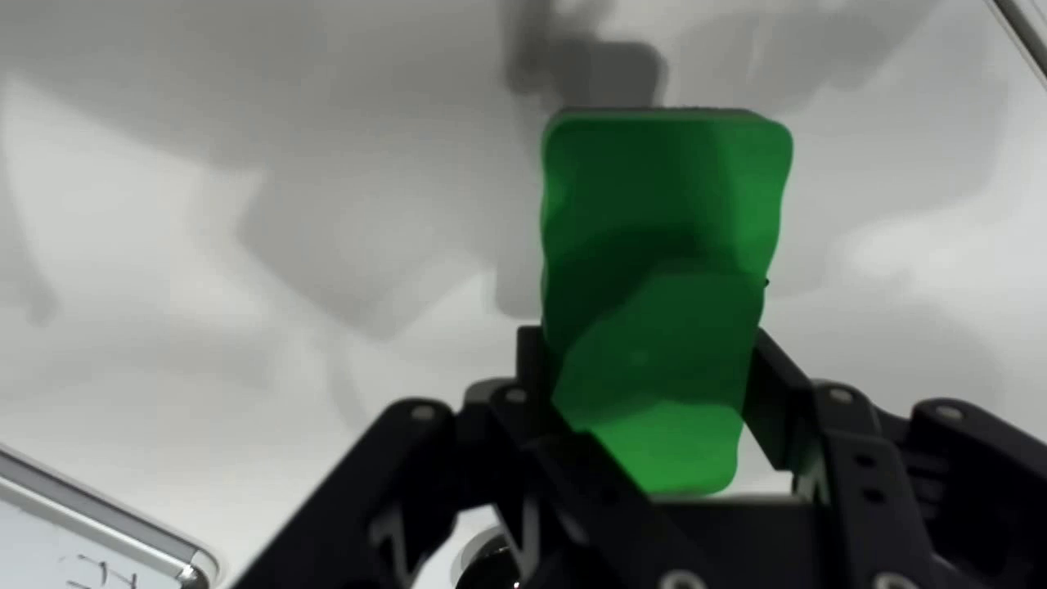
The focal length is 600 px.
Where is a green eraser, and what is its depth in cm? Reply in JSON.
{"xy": [663, 177], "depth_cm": 12.8}
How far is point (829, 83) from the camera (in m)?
0.208
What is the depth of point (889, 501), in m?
0.086
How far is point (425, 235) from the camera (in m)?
0.229
